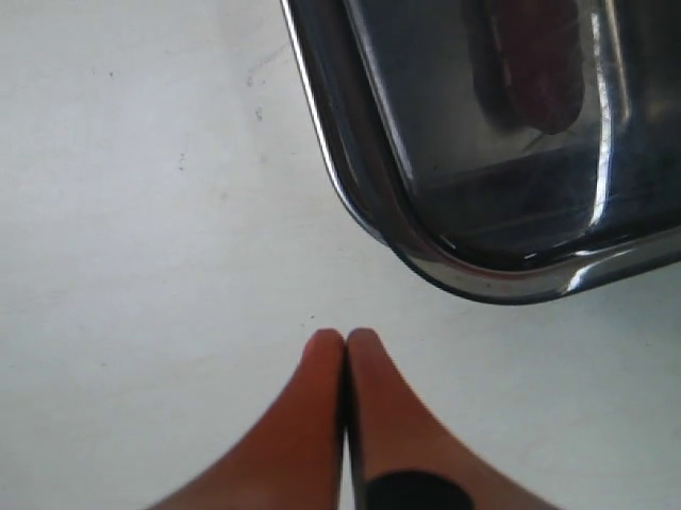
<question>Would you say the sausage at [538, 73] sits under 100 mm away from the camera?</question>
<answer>no</answer>
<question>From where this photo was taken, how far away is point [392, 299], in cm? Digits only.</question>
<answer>22.5</answer>
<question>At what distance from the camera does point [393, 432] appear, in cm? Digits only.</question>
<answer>7.6</answer>
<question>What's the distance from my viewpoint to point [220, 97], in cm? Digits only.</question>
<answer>20.8</answer>
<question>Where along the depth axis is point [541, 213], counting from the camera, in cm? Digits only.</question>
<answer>21.8</answer>
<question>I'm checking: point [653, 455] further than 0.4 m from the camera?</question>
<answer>no</answer>
